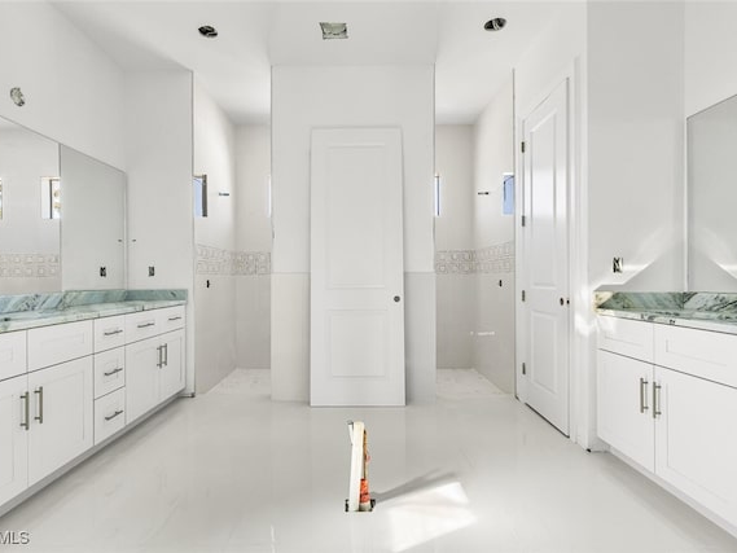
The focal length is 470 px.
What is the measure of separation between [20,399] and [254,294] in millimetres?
3503

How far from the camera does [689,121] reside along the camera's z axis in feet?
9.18

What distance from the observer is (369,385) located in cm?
380

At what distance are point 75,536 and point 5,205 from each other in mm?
1865

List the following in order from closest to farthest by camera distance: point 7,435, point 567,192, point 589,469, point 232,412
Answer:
1. point 7,435
2. point 589,469
3. point 567,192
4. point 232,412

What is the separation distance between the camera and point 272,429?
3201 mm

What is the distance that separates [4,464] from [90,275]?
1881 mm

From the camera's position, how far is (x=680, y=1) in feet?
9.26

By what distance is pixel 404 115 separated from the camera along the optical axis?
154 inches

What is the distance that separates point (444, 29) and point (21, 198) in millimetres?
3027

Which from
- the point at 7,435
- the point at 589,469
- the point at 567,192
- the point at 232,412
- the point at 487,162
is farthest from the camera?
the point at 487,162

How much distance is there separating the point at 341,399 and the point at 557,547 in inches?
86.8

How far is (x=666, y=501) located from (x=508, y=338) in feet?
7.18

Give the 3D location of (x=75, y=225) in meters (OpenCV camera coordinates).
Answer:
(-2.10, -0.36, 3.32)

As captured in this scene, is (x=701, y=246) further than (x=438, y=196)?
No

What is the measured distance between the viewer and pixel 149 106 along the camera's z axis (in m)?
4.04

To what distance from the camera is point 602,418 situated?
2696mm

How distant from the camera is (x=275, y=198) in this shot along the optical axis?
3895 millimetres

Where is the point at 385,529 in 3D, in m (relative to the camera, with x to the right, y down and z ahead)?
(0.07, 1.02, 1.91)

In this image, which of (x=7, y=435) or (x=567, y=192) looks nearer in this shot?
(x=7, y=435)

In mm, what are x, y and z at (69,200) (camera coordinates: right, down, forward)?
(-2098, -536, 3239)

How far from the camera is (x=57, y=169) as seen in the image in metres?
3.09

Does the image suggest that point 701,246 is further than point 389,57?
No
